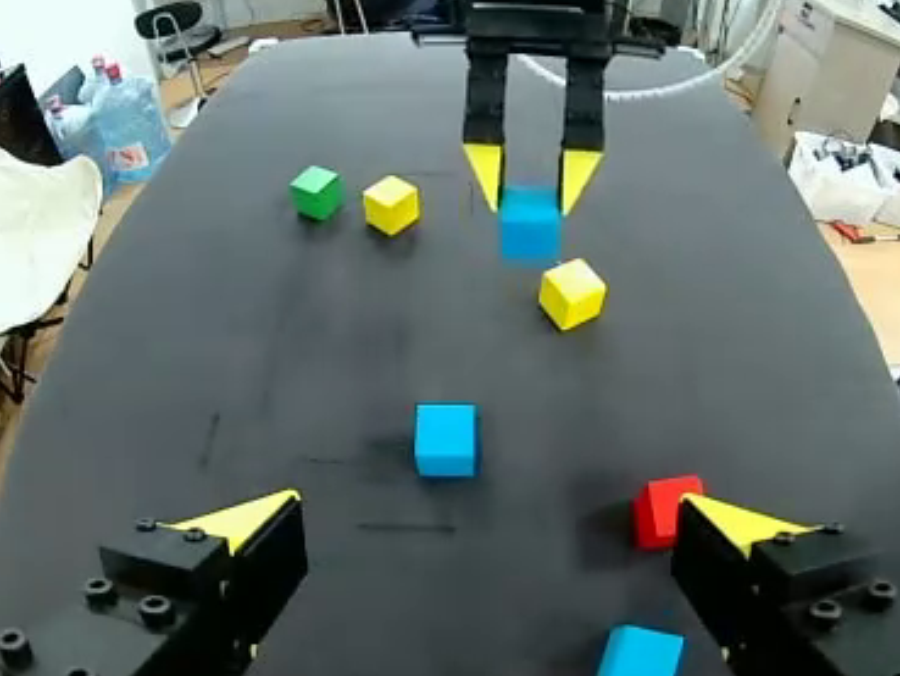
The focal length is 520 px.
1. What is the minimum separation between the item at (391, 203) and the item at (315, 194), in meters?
Roughly 0.030 m
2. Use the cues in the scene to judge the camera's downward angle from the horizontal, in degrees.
Roughly 54 degrees
